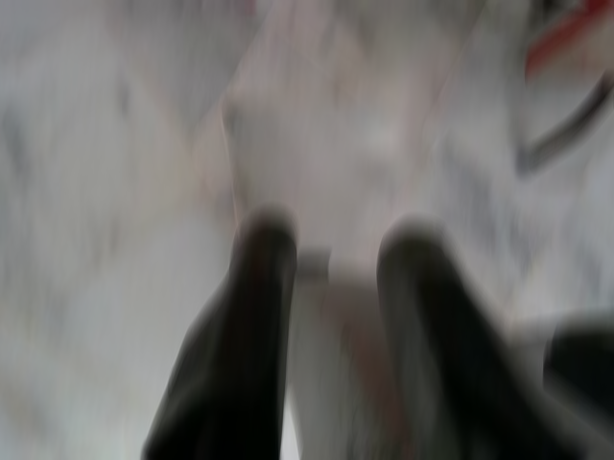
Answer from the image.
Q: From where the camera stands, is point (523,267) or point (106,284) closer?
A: Point (106,284).
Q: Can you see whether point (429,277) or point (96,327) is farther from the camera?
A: Point (96,327).
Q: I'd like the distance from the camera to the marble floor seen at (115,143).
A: 60.8 centimetres.
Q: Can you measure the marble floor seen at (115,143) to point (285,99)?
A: 27.8 centimetres.
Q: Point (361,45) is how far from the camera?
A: 66.8 centimetres.
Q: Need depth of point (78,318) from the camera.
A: 59.5 centimetres.
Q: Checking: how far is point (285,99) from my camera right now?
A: 64.5 centimetres.
